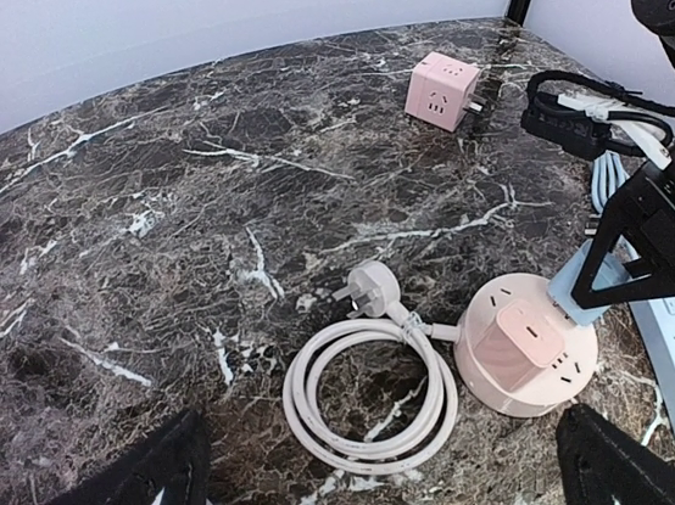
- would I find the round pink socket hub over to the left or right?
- Right
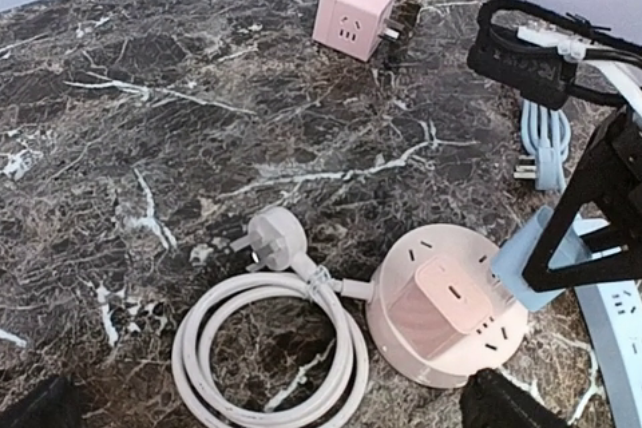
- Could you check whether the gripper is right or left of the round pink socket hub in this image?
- Left
